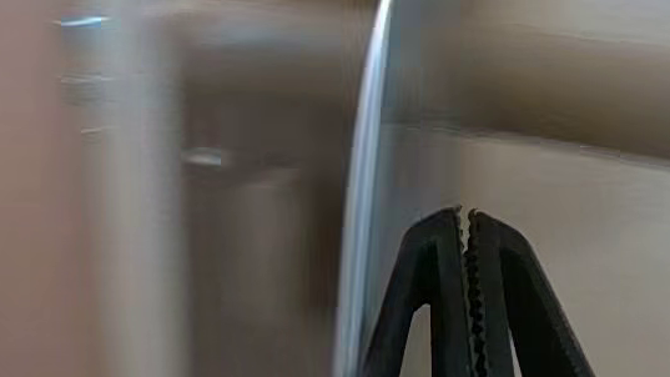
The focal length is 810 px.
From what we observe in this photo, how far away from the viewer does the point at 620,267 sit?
17.9 cm

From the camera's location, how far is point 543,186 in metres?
0.180

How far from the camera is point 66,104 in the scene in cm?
26.0

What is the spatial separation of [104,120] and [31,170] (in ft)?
0.125

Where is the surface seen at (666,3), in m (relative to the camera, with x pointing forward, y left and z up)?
(0.162, -0.066, 0.037)

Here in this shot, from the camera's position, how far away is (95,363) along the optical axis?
29.4 centimetres

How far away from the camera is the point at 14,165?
0.278 m

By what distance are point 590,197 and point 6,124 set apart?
0.625 ft

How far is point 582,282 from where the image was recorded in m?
0.183

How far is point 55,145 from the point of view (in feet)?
0.880

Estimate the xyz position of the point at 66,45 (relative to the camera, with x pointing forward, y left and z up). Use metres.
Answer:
(0.250, 0.079, 0.042)

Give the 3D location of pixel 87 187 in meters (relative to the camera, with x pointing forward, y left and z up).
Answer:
(0.268, 0.080, 0.000)

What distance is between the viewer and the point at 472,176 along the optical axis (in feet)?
0.600

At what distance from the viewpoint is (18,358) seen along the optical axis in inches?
12.11

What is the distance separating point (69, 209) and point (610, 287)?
179mm
